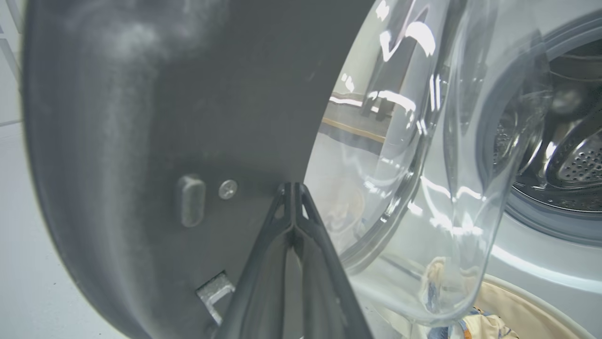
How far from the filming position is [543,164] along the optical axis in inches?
14.09

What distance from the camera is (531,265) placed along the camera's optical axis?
401 millimetres

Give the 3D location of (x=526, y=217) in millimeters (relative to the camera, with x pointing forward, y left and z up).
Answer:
(385, -394, -91)

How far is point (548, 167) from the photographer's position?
35.4cm

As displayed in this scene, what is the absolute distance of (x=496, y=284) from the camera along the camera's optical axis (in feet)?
1.35

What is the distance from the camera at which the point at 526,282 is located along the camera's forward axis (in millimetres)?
401

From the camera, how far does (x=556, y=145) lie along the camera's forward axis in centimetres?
34.3

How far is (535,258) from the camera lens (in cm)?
39.5

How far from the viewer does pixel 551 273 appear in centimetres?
38.1

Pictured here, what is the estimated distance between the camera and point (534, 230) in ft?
1.26
